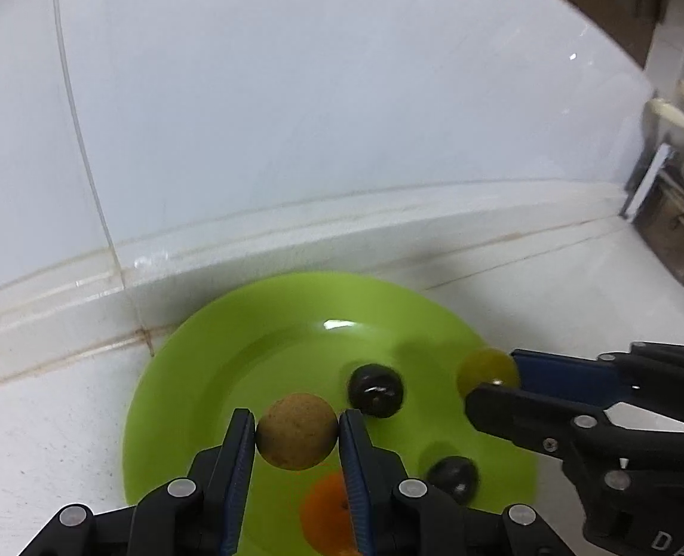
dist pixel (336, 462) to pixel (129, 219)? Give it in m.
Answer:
0.165 metres
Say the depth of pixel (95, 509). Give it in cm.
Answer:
12.5 centimetres
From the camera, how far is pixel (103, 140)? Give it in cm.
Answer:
13.3 centimetres
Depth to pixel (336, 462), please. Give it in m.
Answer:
0.167 metres
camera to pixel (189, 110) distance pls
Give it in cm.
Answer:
14.8 centimetres
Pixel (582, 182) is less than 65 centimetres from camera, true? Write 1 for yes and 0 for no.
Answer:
1
